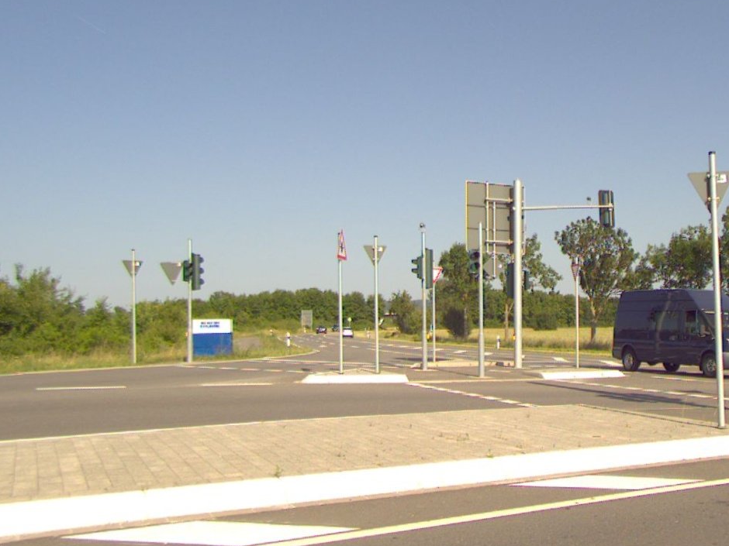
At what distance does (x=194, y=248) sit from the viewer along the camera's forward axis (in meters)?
26.3

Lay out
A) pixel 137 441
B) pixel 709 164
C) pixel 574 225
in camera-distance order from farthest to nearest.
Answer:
pixel 574 225 > pixel 709 164 > pixel 137 441

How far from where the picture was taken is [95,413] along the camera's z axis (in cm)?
1122

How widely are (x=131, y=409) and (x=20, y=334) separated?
28496 millimetres

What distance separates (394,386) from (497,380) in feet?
9.40

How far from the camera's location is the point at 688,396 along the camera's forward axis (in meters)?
13.0

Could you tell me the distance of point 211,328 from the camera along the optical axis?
3044cm

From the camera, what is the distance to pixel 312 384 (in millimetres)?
15351

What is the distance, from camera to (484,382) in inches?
652

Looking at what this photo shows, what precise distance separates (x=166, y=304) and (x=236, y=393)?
52603 mm

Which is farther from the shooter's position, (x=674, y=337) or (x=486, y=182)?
(x=486, y=182)

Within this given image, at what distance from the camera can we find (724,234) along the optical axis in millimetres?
41656

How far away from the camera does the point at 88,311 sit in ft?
143

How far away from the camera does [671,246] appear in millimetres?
47147

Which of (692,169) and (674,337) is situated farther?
(674,337)

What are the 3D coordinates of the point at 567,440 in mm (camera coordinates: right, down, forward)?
(2057, 1628, 7473)

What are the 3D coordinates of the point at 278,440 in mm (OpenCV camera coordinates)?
(-840, 1611, 7771)

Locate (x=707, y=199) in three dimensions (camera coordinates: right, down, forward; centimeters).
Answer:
(412, -86, 876)

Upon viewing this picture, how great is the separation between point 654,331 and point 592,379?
21.6 feet

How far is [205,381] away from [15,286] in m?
26.3

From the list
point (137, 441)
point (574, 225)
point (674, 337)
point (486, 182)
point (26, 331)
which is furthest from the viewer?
point (574, 225)

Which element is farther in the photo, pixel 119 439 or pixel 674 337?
pixel 674 337

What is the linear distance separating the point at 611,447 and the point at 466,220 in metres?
18.1
